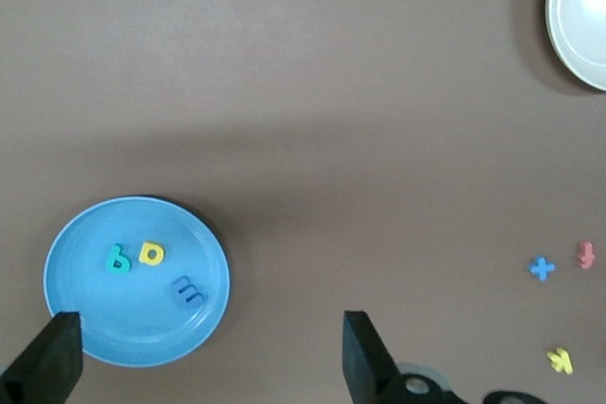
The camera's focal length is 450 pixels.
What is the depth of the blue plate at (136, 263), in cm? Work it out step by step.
Real size ≈ 19.6 cm
Edges: (80, 214), (196, 346)
Size in pixels = √((196 − 80)² + (346 − 214)²) = 176 px
Depth = focal length × real size ÷ size in pixels = 450 × 19.6 ÷ 176 = 50.1 cm
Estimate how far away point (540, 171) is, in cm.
52.4
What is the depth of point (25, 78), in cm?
46.4
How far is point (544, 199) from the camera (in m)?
0.531
